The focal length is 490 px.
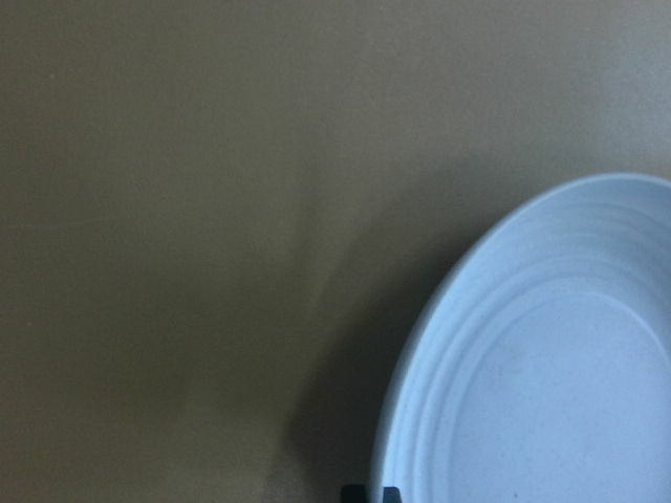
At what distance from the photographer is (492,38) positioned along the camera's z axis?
0.633ft

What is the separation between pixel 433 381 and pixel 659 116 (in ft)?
0.56

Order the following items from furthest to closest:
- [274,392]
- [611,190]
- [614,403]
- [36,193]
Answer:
[614,403], [611,190], [274,392], [36,193]

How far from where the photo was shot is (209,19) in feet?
0.50

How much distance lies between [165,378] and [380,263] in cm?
8.1

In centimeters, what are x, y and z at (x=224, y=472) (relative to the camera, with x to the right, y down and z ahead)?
(-3.6, 7.0, 15.8)

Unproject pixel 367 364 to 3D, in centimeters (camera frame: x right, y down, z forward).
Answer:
(1.1, 3.9, 17.5)

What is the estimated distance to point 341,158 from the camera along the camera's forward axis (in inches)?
6.71

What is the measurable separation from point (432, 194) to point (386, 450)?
0.305 ft

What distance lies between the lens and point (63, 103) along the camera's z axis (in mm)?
139

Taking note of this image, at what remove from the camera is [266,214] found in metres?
0.16

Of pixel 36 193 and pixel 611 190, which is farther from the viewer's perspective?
pixel 611 190

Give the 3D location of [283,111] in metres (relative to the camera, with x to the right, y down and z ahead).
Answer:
(-0.017, -0.048, 0.163)

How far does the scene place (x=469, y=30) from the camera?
189 millimetres

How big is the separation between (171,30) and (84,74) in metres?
0.03

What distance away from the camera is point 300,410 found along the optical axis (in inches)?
6.55

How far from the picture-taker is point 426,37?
18.2 cm

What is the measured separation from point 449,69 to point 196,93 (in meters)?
0.10

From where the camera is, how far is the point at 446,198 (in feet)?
0.61

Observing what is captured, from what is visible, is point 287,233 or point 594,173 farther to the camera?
point 594,173

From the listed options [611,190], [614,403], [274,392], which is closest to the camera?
[274,392]

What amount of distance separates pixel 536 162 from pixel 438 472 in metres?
0.13

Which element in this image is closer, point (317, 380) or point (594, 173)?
point (317, 380)
